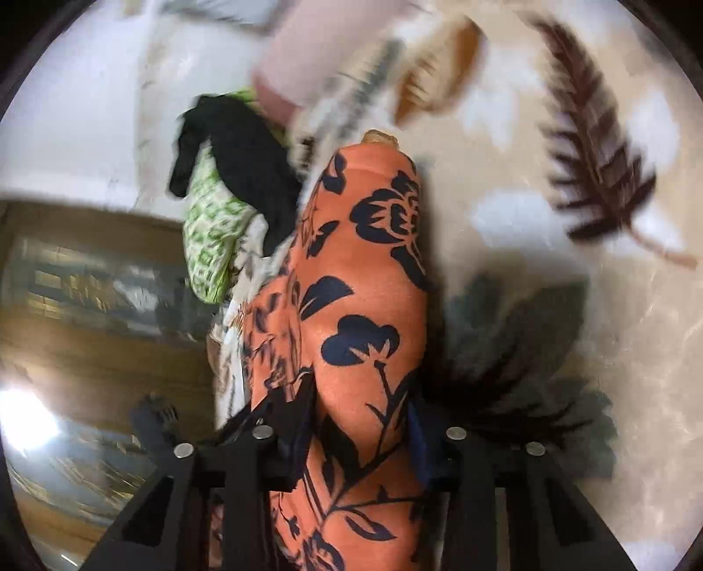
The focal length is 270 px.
### Work out how far the point at (242, 178) is from the camera's viewpoint.
approximately 41.3 centimetres

### How far away from the viewer does the point at (381, 415) sit?
approximately 9.0 centimetres

### Tell me the distance from the viewpoint to the point at (148, 184).
approximately 85.5 centimetres

### For the log: distance between the point at (418, 359) and the point at (291, 180)?
approximately 39.4 centimetres

### Give the depth of the point at (418, 359) relative to the camera.
approximately 10.4 centimetres

### I want to know how far the point at (230, 203) is from the camera.
approximately 45.6 centimetres

### Where along the depth axis is the point at (468, 461), counting from the camera?
approximately 6.0 centimetres

